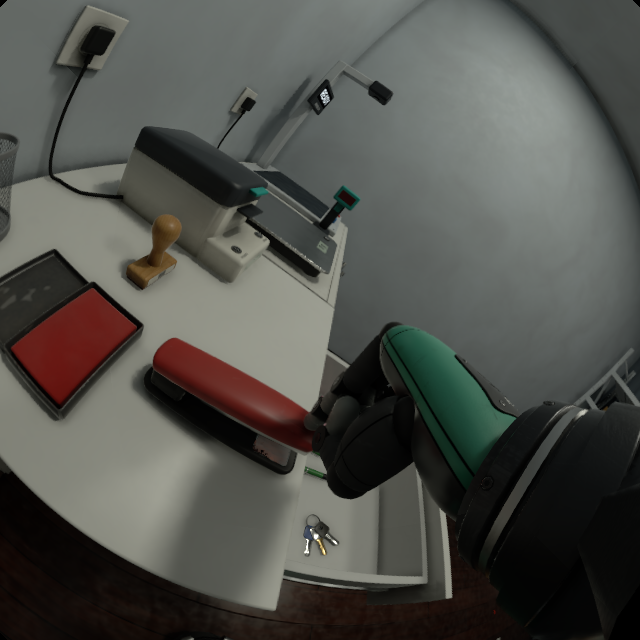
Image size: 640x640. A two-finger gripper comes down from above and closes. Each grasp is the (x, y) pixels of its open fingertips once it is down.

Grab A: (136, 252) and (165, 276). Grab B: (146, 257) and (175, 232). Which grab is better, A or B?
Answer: B

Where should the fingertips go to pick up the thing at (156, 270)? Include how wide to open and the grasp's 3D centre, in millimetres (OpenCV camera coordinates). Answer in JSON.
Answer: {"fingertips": [[147, 229], [179, 255]], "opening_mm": 50, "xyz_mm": [-163, -81, 238]}

